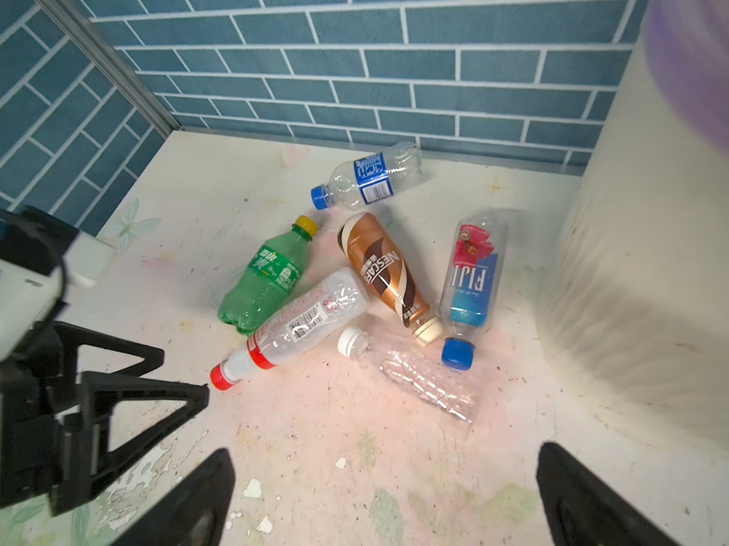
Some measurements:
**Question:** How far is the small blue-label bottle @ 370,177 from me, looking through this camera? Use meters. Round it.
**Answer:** Estimated at 0.41 m.

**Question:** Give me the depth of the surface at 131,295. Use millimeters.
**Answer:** I'd estimate 501 mm.

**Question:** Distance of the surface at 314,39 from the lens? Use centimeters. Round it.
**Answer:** Approximately 43 cm.

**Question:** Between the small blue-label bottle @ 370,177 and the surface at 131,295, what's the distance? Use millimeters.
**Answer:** They're about 410 mm apart.

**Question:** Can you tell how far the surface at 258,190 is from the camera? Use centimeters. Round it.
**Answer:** The surface at 258,190 sits about 53 cm away.

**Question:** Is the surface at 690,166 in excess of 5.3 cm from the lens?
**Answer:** yes

